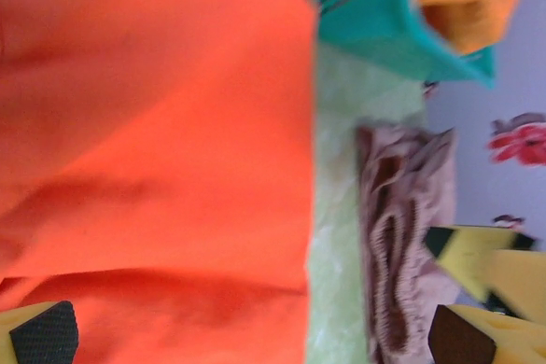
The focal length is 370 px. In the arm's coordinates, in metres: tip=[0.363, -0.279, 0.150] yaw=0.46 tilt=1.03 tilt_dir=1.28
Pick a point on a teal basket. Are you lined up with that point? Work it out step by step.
Teal basket: at (371, 16)
Going straight down, the gripper lands at: (75, 273)
Offset right in the image: about 0.196 m
Offset up in the image: about 0.201 m
Image right, in the arm's axes = (cos(yaw), sin(yaw)) = (cos(0.46), sin(0.46)) = (0.896, 0.444)
Image up, in the arm's axes = (-sin(yaw), cos(yaw)) = (-0.444, 0.896)
Move = offset right * image right + offset up * image up = 0.196 * (0.896, 0.444) + 0.201 * (-0.444, 0.896) = (0.086, 0.267) m
Goal = tip + move = (0.363, -0.279) + (0.086, 0.267) = (0.449, -0.012) m
Distance to move = sqrt(0.086^2 + 0.267^2) = 0.281 m
Lined up (within 0.02 m)? 0.281 >= 0.02, so no
